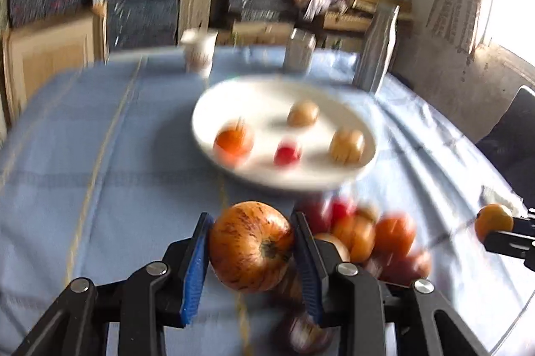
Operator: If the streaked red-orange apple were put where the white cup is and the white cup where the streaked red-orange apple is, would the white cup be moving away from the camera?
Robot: No
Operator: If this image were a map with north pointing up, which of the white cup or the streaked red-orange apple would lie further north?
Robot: The white cup
